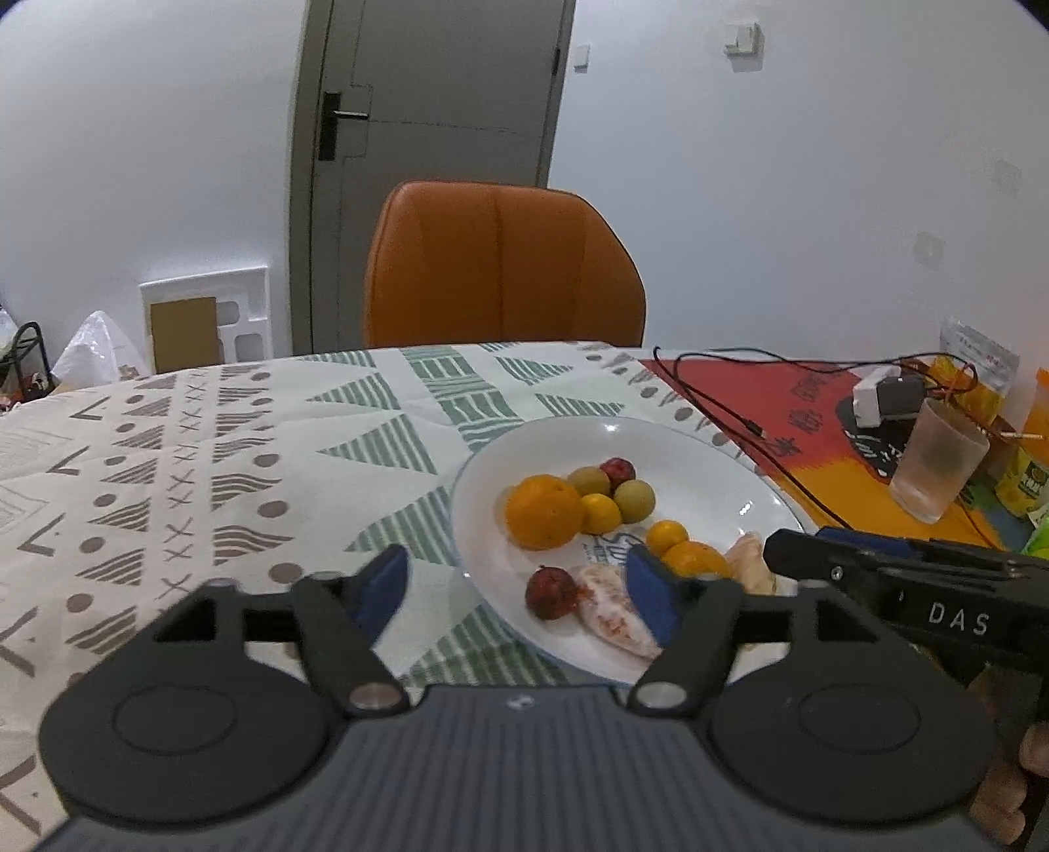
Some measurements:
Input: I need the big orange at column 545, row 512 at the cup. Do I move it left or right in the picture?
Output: Right.
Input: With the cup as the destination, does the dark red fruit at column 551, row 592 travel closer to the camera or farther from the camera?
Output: Farther.
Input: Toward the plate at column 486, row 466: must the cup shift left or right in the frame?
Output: Left.
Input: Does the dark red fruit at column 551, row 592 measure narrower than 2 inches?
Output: Yes.
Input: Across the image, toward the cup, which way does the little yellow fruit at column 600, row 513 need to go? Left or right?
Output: Right.
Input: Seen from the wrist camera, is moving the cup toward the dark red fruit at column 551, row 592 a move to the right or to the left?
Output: Left.
